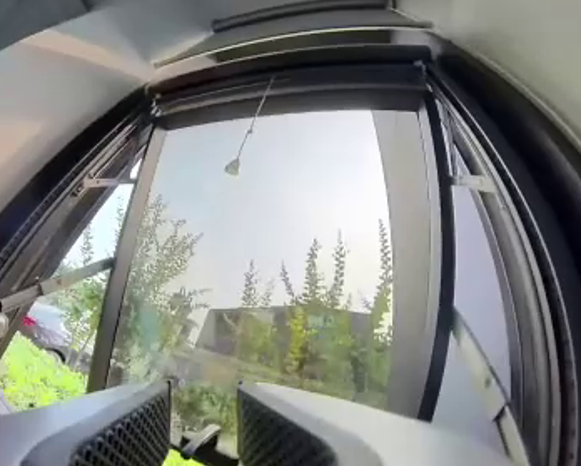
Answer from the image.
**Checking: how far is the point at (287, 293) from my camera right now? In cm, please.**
47.4

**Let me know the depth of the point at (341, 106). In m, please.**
0.571

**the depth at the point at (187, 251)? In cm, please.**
52.5

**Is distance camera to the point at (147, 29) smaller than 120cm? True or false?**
True.

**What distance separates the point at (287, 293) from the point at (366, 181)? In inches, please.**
10.5

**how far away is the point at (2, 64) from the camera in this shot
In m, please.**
0.213

